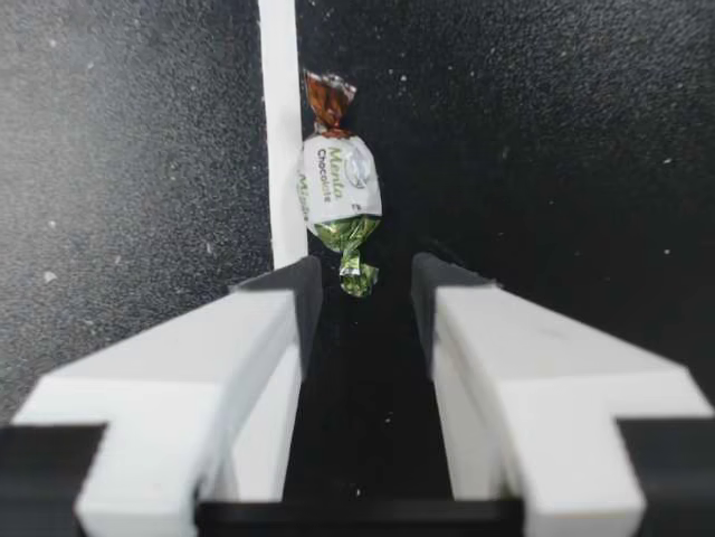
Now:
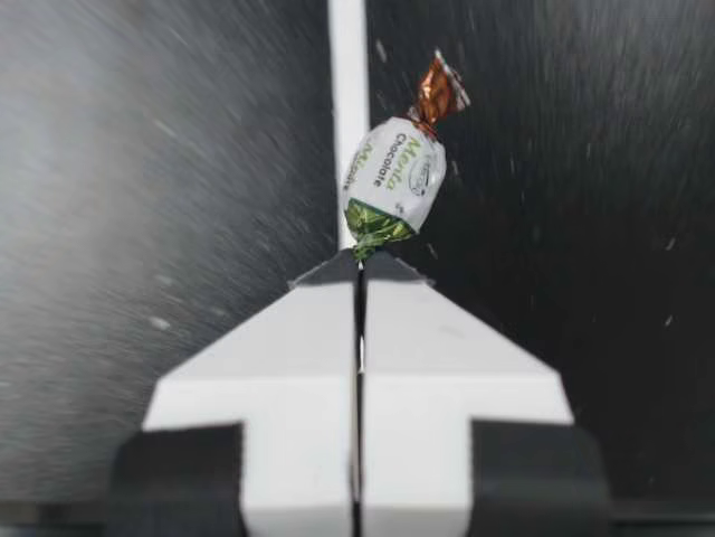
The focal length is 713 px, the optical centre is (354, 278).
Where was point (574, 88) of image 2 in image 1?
out of view
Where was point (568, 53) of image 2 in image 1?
out of view
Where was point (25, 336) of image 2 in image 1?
out of view
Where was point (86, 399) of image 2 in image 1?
out of view
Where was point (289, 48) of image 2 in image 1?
out of view
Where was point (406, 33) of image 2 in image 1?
out of view
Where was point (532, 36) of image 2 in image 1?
out of view
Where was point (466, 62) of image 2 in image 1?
out of view
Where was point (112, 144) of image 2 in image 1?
out of view
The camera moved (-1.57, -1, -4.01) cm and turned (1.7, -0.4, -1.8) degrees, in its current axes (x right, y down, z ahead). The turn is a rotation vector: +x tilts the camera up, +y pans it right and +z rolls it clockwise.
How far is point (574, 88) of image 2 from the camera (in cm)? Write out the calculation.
Match in image 1: out of view, so can't triangulate
Depth by eye ~ 22.9 cm
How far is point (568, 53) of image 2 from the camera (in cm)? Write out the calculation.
Match in image 1: out of view, so can't triangulate
Depth by eye ~ 22.9 cm
